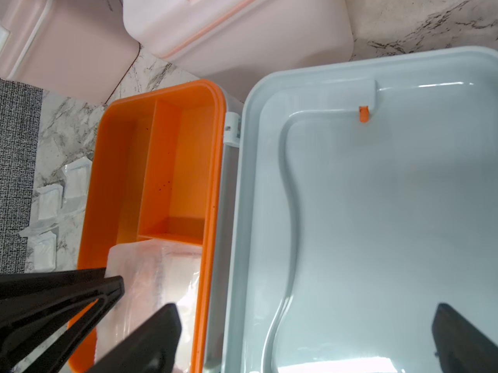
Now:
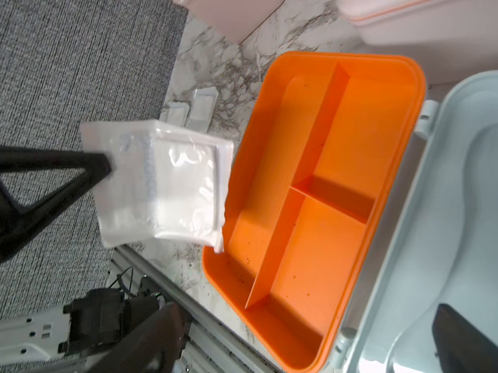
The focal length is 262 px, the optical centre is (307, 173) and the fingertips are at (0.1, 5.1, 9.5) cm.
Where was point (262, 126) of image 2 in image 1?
[110, 184]
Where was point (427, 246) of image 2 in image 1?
[267, 249]
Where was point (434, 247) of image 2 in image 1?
[273, 247]
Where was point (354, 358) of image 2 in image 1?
out of view
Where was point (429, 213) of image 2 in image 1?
[261, 216]
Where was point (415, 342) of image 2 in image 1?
[285, 339]
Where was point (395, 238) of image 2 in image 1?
[234, 250]
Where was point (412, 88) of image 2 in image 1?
[215, 105]
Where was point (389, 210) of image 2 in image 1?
[222, 224]
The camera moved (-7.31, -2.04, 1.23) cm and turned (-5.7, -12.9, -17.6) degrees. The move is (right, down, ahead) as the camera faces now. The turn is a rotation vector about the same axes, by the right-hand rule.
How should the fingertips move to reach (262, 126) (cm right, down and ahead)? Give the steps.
In image 1: (110, 184)
Lens distortion: small
Without the rotation = (110, 184) rotated by (5.7, 12.9, 17.6) degrees = (197, 114)
Parallax in x = 197 - 262 = -65 px
Pixels from centre = 197 - 307 = -110 px
Depth = (focal length * move right - pixels from centre * move ahead) / parallax = (262 * (-7.31) - (-110) * 1.23) / (-65) = (-1915.22 - (-135.3)) / (-65) = -1779.92 / (-65) = 27.4 cm
Right of the camera ≈ -4.7 cm
Down from the camera ≈ -4.6 cm
Offset = (right, down, depth) - fingertips = (-4.7, -4.6, 27.4) - (0.1, 5.1, 9.5) = (-4.8, -9.7, 17.9) cm
Would closing now pinch that exact spot? no
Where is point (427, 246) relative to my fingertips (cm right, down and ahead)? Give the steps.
In image 1: (267, 249)
Lens distortion: small
Without the rotation = (267, 249) rotated by (5.7, 12.9, 17.6) degrees = (309, 215)
Parallax in x = 309 - 427 = -118 px
Pixels from centre = 309 - 307 = 2 px
Depth = (focal length * move right - pixels from centre * move ahead) / parallax = (262 * (-7.31) - 2 * 1.23) / (-118) = (-1915.22 - 2.46) / (-118) = -1917.68 / (-118) = 16.3 cm
Right of the camera ≈ 7.5 cm
Down from the camera ≈ 4.2 cm
Offset = (right, down, depth) - fingertips = (7.5, 4.2, 16.3) - (0.1, 5.1, 9.5) = (7.4, -0.9, 6.8) cm
Would closing now pinch that exact spot? no
